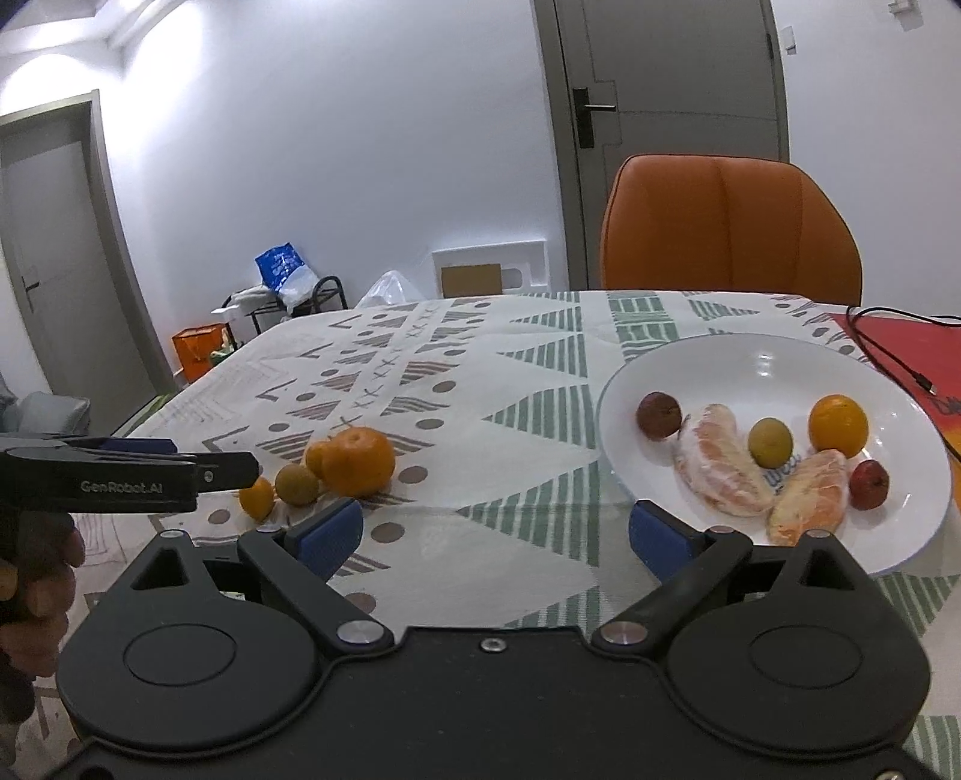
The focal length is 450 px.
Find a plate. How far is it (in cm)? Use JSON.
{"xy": [769, 360], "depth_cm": 26.6}
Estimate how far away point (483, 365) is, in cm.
36.0
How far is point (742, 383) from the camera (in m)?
0.268
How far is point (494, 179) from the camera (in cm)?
156.8
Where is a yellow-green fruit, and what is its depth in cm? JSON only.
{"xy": [770, 441], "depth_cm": 20.8}
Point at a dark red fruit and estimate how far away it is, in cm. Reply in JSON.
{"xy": [658, 415], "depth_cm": 23.8}
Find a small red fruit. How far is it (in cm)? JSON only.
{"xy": [869, 483], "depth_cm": 16.4}
